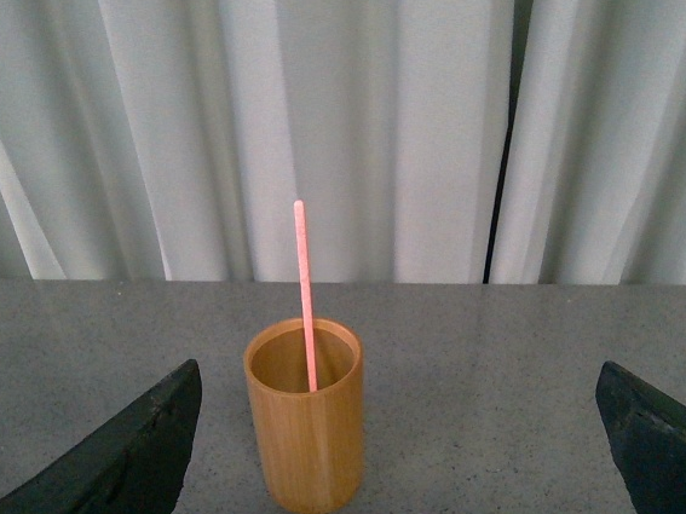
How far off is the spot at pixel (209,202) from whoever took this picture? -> Estimated at 62.2 centimeters.
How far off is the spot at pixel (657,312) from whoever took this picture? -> Estimated at 57.7 centimeters.
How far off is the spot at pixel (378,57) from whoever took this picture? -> Estimated at 53.6 centimeters.
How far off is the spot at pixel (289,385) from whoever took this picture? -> Estimated at 37.6 centimeters.
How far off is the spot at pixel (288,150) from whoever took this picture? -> Estimated at 55.3 centimeters.
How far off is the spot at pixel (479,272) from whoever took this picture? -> Estimated at 64.8 centimeters.
